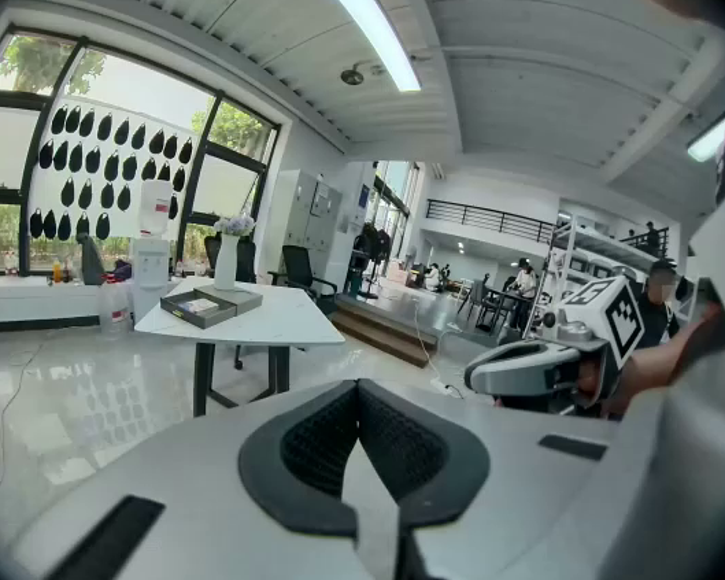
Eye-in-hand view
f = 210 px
How far back from the lens is the spot at pixel (298,156) (m)?
Answer:
2.48
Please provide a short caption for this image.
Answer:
Gripper's view of a bright workspace
Give an estimate of the distance between the spot at pixel (225,335) and the container at pixel (203,306). Report lengths in m.
Answer:
0.19
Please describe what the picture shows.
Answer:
A wide-angle view from a gripper with black jaws shows a bright indoor workspace with a white table holding a vase of flowers and a grey tray, large windows, a water dispenser, and people in the background.
For my depth test, please say which of the spot at pixel (240,385) and the container at pixel (203,306) is the farther object.
Answer:
spot at pixel (240,385)
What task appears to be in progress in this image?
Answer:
A hand-held gripper device appears to be in use near a white table, although no object is being grasped.
